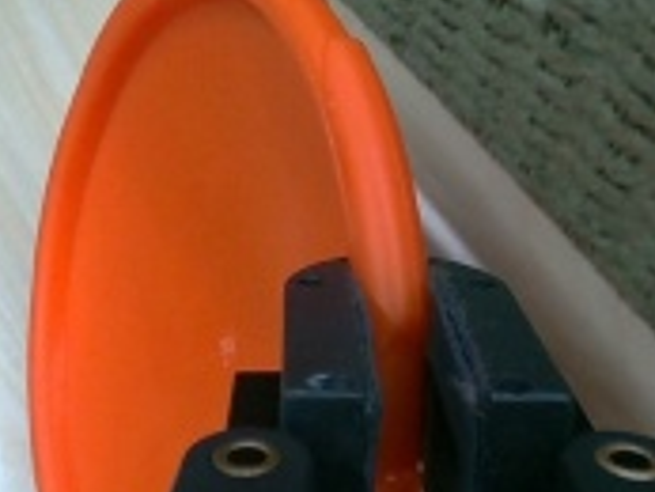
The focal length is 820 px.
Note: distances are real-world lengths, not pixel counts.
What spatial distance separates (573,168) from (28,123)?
0.638 feet

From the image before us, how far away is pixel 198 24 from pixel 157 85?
2.4 cm

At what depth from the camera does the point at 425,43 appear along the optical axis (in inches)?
10.94

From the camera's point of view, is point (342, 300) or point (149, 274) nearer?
point (342, 300)

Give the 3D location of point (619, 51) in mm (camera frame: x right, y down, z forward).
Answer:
(68, -46, 196)

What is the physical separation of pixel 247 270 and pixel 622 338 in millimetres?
127

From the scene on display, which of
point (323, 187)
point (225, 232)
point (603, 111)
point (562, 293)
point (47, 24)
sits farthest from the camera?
point (47, 24)

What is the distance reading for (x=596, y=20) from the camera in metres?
0.199

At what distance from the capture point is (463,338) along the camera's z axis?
87 mm

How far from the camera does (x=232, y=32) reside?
179 mm

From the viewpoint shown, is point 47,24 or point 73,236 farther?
point 47,24

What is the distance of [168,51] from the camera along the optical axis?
0.651 feet

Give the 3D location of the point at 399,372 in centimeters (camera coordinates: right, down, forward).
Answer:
(0.8, 1.4, 9.3)

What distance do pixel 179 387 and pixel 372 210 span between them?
0.396 ft

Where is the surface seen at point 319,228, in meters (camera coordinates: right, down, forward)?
(-0.002, -0.003, 0.166)

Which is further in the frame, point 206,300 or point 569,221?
point 569,221

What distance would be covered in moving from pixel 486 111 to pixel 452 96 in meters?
0.020

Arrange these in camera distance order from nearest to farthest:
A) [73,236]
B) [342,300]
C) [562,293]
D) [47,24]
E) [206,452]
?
[206,452]
[342,300]
[73,236]
[562,293]
[47,24]

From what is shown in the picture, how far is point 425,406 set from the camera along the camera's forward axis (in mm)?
93

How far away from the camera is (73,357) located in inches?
9.30

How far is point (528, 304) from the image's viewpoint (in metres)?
0.258

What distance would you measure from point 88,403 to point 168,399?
0.124ft

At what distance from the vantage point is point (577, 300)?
257 mm
